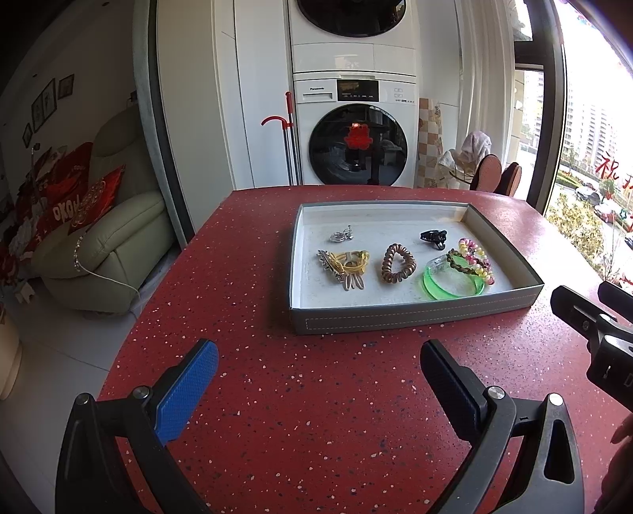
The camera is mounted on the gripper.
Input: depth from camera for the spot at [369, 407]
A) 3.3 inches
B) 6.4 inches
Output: B
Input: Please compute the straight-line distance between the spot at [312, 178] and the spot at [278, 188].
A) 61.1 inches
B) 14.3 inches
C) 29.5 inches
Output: C
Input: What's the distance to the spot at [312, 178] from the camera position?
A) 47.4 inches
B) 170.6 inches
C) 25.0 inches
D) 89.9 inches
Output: A
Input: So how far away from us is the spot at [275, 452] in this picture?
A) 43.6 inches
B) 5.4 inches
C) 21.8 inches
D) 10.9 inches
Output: B
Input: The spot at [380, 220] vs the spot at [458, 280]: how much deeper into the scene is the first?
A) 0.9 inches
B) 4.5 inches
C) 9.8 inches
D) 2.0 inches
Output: B
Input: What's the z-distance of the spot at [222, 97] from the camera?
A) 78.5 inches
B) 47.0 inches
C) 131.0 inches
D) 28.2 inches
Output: D
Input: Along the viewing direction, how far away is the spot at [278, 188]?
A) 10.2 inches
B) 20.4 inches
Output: B
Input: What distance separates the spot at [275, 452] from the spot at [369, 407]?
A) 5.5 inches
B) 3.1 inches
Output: B
